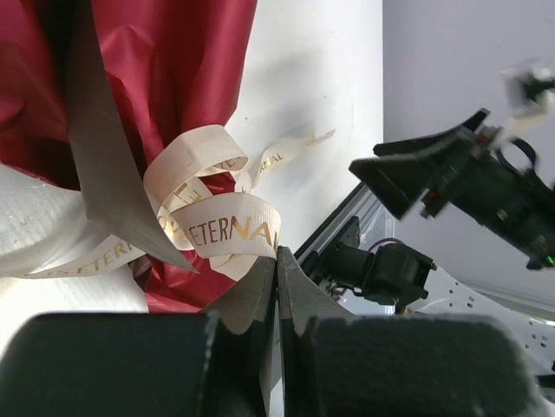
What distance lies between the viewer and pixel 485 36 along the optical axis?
55.0cm

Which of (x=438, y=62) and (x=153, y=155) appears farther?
(x=438, y=62)

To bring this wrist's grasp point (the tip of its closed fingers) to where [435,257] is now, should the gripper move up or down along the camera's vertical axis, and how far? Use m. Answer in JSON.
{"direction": "down", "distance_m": 0.086}

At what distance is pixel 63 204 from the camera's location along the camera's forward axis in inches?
8.80

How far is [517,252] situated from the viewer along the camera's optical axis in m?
0.721

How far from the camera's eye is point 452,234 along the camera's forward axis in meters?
0.781

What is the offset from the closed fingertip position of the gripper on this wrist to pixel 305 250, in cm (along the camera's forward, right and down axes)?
(36.2, 5.1, 3.4)

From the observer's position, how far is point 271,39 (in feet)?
1.175

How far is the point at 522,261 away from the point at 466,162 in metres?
0.598

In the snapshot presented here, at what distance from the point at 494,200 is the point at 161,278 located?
0.287 m

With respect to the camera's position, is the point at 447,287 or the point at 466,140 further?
the point at 447,287

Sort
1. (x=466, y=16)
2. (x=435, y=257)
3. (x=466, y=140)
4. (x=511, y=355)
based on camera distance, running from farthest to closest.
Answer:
(x=435, y=257) → (x=466, y=16) → (x=466, y=140) → (x=511, y=355)

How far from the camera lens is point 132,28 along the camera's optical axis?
0.182m

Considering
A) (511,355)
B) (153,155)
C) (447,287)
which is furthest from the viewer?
(447,287)

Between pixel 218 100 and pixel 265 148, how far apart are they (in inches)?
6.83

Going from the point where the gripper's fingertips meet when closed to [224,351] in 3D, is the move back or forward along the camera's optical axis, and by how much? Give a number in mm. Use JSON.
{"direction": "back", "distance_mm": 109}

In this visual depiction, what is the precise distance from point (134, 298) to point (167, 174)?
157mm

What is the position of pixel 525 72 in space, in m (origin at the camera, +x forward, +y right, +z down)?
(0.263, 0.202, -0.114)

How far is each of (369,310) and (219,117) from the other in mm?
521

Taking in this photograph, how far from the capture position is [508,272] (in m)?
0.757

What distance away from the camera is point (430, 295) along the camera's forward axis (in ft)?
1.521

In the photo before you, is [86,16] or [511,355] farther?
[86,16]

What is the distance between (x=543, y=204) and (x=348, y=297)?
15.64 inches

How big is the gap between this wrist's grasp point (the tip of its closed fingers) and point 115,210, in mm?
75

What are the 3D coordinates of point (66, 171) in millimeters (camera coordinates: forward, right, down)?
(182, -110, -24)

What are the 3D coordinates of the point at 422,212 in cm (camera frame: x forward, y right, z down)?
(33.4, 14.9, -0.4)

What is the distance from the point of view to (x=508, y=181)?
29.1 cm
